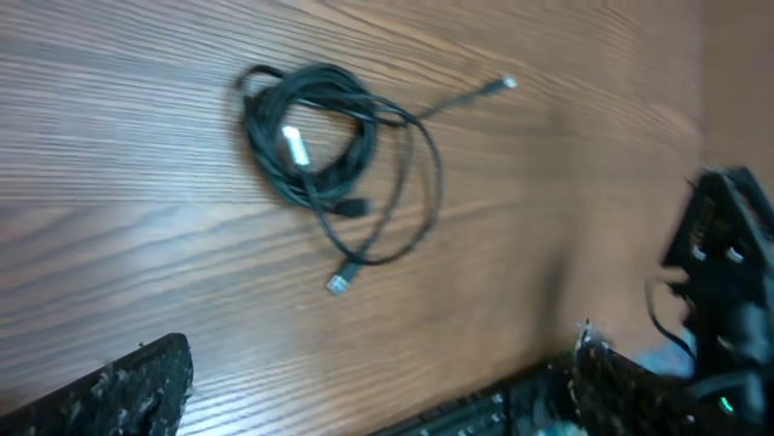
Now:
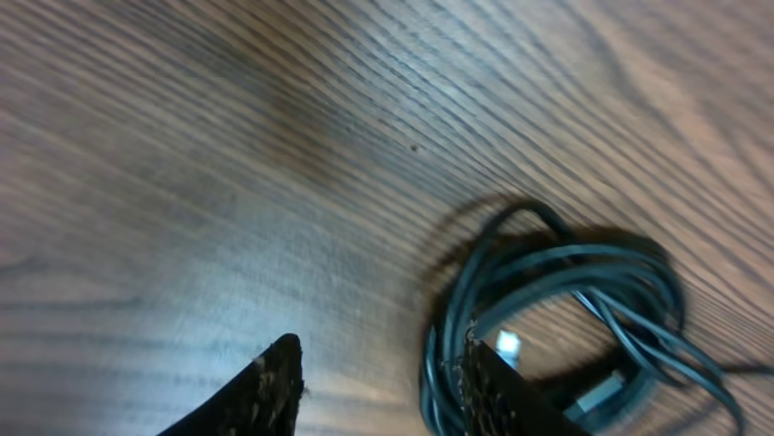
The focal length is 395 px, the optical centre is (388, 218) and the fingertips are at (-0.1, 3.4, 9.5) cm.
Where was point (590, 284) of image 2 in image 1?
[307, 90]
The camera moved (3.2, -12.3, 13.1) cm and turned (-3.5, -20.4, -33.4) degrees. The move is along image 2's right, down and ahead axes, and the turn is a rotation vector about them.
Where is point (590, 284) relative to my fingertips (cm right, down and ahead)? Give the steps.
In image 1: (307, 90)
Lens distortion: small
Without the rotation = (307, 90) rotated by (3.5, 20.4, 33.4) degrees = (537, 77)
Disparity in y = 77 - 284 = -207 px
Pixels from centre = 77 - 218 = -141 px
Depth = (focal length * move down - pixels from centre * move ahead) / disparity = (395 * (-12.3) - (-141) * 13.1) / (-207) = (-4858.5 - (-1847.1)) / (-207) = -3011.4 / (-207) = 14.5 cm
Right of the camera = (x - centre x) * depth / focal length = (590 - 388) * 14.5 / 395 = 7.4 cm
Down from the camera = (y - centre y) * depth / focal length = (284 - 218) * 14.5 / 395 = 2.4 cm
From the fingertips = (right, down, depth) - fingertips = (7.4, 2.4, 14.5) - (-0.1, 3.4, 9.5) = (7.5, -1.0, 5.0) cm
Between the fingers? no
